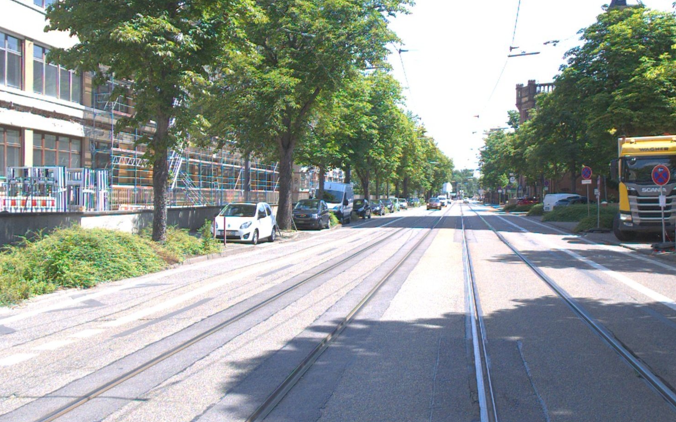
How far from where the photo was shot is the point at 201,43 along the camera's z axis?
1853 centimetres

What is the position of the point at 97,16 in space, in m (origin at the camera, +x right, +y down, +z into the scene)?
(-5.89, -4.55, 18.18)

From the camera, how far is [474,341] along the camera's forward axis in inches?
314

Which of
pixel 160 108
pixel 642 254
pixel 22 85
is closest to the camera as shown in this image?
pixel 160 108

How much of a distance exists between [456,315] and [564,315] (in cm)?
142

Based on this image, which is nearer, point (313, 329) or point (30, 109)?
point (313, 329)

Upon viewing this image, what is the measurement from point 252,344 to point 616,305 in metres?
5.74

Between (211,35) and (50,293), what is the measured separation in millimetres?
8201

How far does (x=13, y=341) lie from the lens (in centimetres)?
850

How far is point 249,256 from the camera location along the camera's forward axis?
20.3 meters

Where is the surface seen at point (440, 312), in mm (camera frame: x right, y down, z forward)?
(1364, 1297, 9933)

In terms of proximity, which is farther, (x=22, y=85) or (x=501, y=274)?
(x=22, y=85)

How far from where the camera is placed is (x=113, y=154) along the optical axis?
41735 mm

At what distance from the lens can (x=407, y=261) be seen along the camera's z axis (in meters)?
18.2

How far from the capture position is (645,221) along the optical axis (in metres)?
26.5

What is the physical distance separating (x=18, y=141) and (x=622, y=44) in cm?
2956

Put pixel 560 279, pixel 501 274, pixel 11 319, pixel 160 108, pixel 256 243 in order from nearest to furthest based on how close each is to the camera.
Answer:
1. pixel 11 319
2. pixel 560 279
3. pixel 501 274
4. pixel 160 108
5. pixel 256 243

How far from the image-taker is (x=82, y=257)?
48.2 feet

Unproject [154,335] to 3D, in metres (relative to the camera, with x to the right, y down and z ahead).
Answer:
(-2.09, 1.35, 8.53)

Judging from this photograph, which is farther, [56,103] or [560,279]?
[56,103]

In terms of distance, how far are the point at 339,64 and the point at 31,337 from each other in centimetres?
2165

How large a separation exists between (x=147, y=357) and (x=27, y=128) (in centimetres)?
3230

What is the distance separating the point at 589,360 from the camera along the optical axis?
23.1 feet
